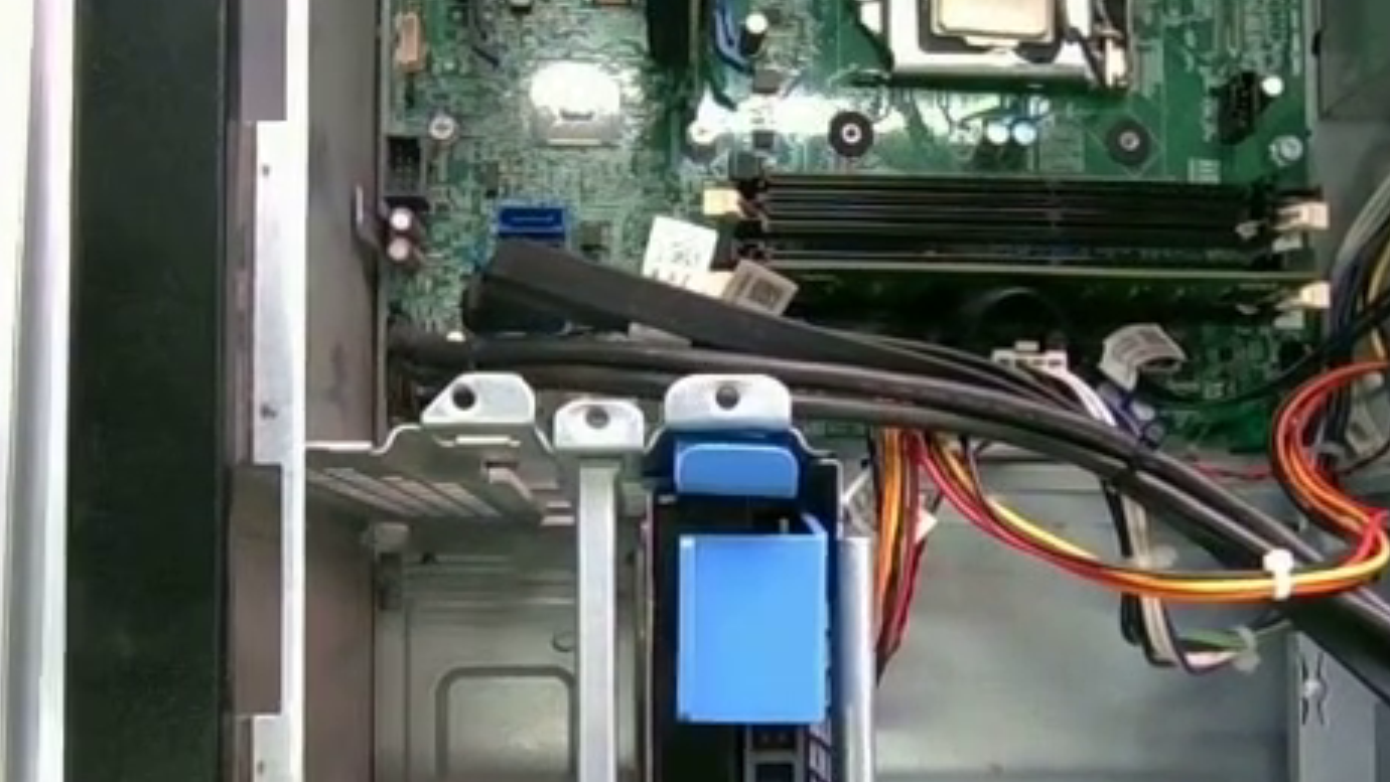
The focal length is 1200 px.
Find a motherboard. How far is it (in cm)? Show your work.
Pixel: (962, 80)
Edges: (385, 111), (1306, 111)
Apparent size = 1306 - 385 = 921 px
Actual size ~ 24.6 cm
Depth = focal length * actual size / apparent size = 1200 * 24.6 / 921 = 32.1 cm
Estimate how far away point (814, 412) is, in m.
0.239
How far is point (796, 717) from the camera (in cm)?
16.5
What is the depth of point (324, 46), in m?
0.249
